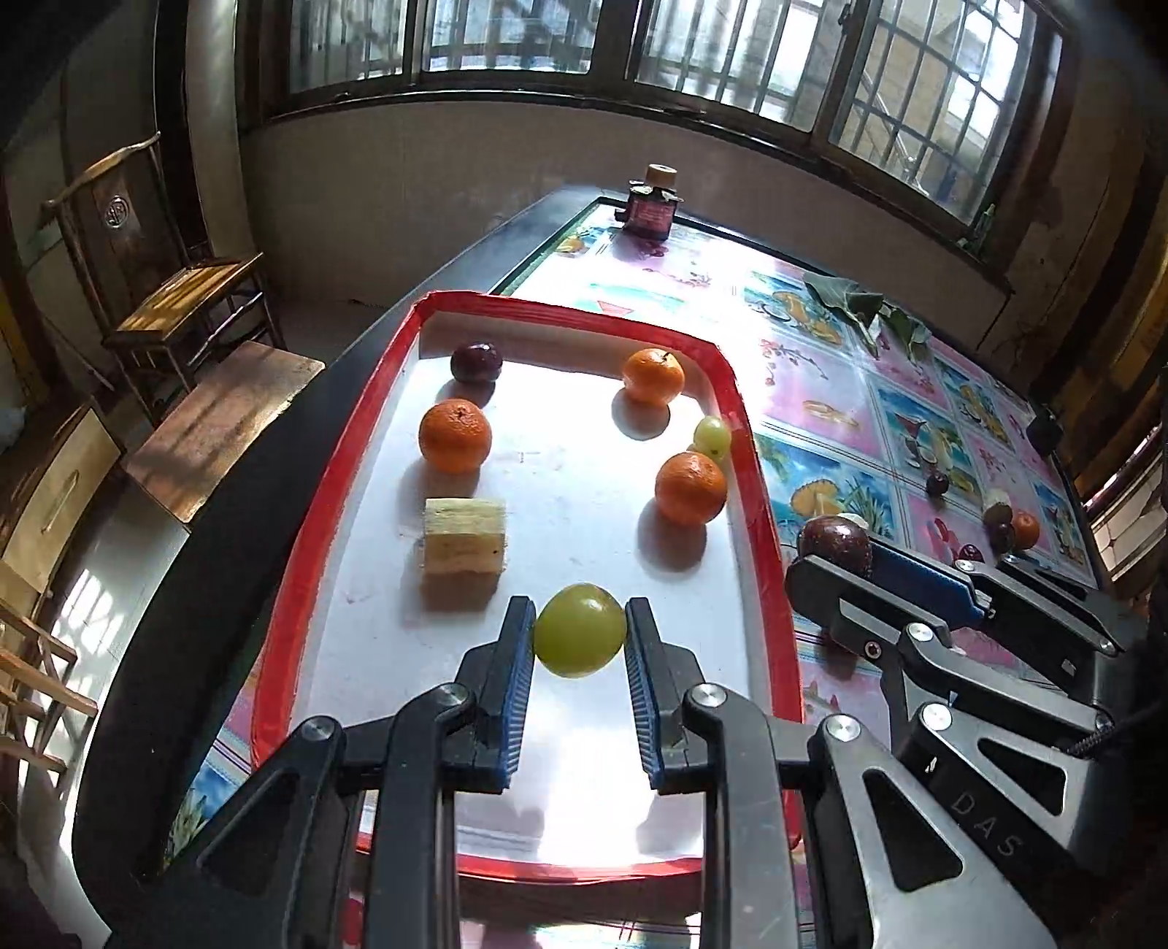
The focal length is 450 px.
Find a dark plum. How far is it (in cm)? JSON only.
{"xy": [475, 362], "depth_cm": 24.3}
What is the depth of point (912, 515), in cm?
26.5
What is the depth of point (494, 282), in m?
0.35
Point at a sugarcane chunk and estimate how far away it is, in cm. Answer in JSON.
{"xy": [465, 546], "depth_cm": 17.4}
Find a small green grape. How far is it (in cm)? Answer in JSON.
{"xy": [712, 433], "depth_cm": 24.8}
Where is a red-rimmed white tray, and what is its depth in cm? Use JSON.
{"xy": [365, 584], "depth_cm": 18.0}
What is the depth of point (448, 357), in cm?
27.1
